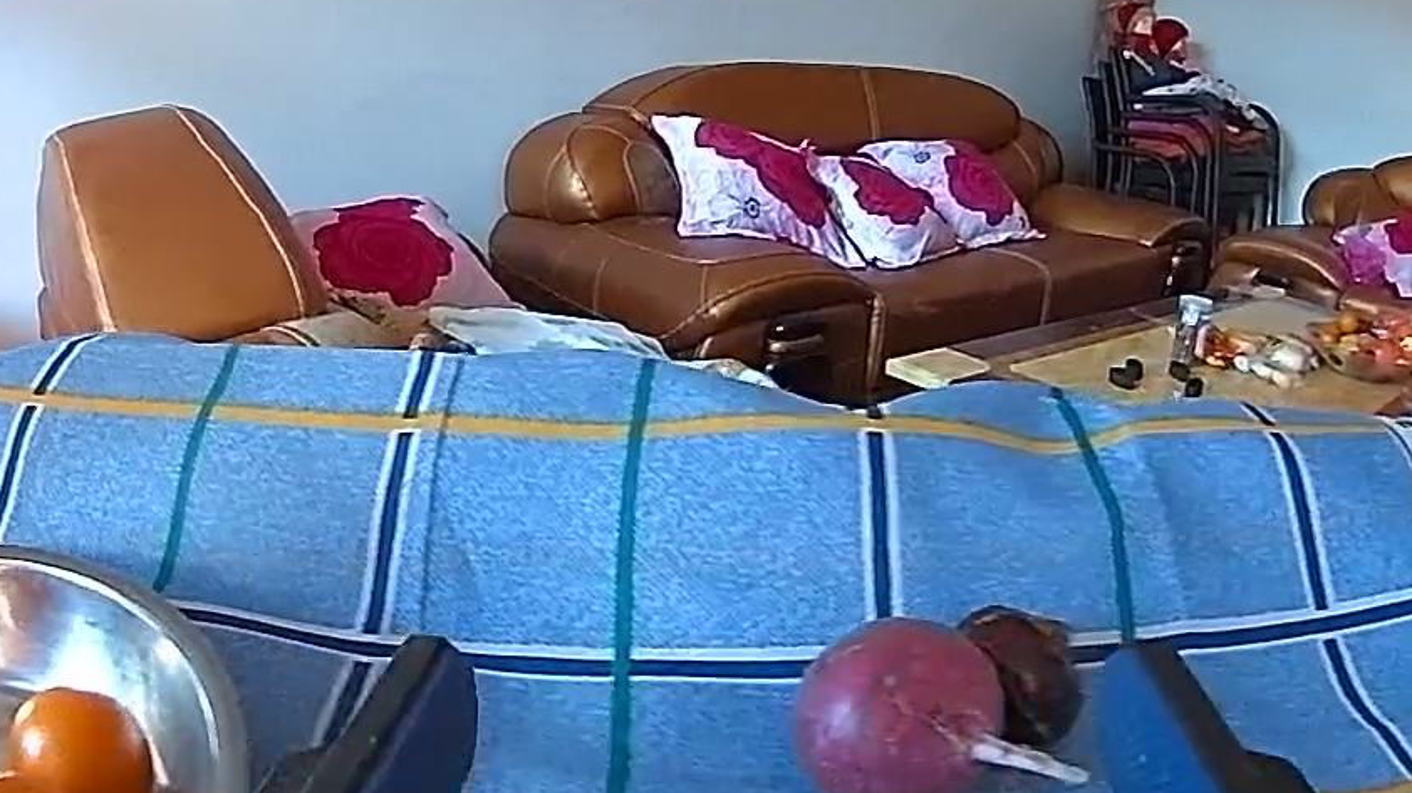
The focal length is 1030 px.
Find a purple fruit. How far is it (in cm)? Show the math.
Position in the image: (896, 704)
Endpoints: (801, 684), (972, 750)
Size in pixels = √((972 - 801)² + (750 - 684)²) = 183 px
True size ≈ 4.4 cm
Depth = focal length · true size / size in pixels = 1030 · 4.4 / 183 = 24.8 cm
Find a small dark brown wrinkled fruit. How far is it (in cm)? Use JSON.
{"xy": [1043, 696], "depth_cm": 25.4}
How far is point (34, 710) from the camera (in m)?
0.195
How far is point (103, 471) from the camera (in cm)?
30.6
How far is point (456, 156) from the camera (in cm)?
256.7
